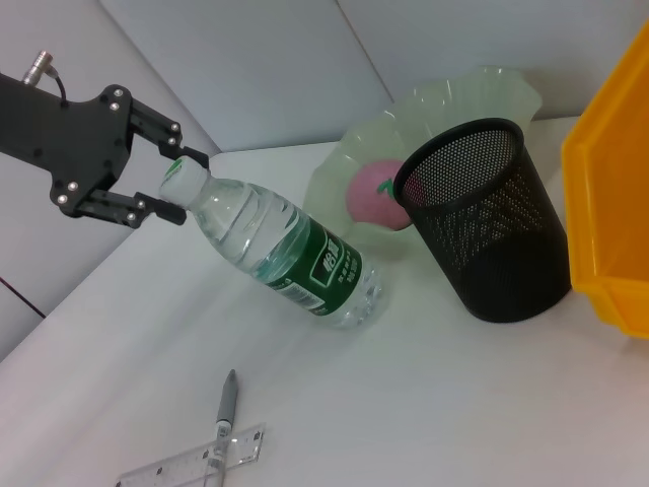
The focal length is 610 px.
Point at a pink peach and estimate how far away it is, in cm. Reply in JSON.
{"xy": [373, 192], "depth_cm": 50.9}
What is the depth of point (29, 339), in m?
0.830
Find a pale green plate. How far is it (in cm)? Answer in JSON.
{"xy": [456, 100], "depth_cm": 56.9}
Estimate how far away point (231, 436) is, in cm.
45.5
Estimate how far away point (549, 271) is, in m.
0.373
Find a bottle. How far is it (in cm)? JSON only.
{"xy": [294, 258], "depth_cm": 41.9}
